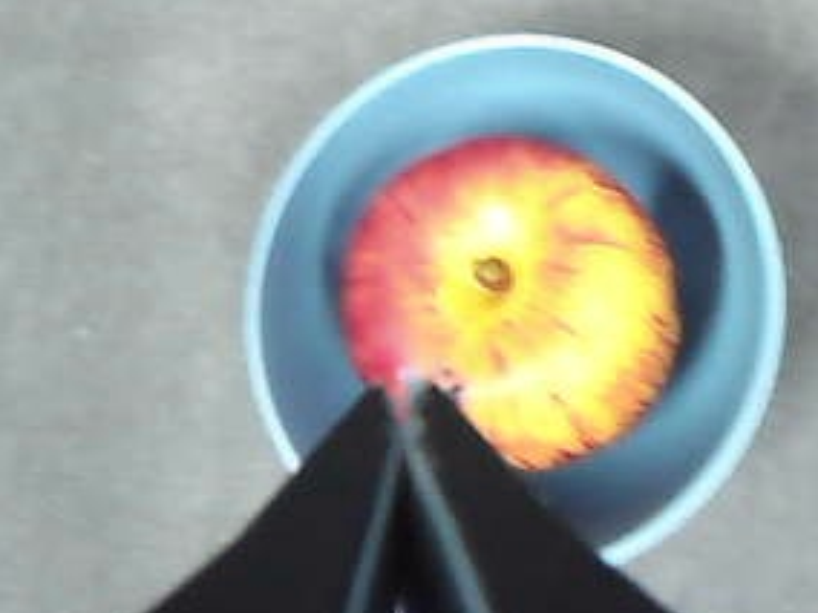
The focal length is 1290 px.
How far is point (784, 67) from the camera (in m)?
0.33
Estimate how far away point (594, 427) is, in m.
0.27
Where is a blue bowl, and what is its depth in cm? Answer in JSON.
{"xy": [589, 99], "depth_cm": 30.7}
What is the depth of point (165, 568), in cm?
35.7
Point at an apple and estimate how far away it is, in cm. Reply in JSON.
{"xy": [505, 271], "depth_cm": 27.6}
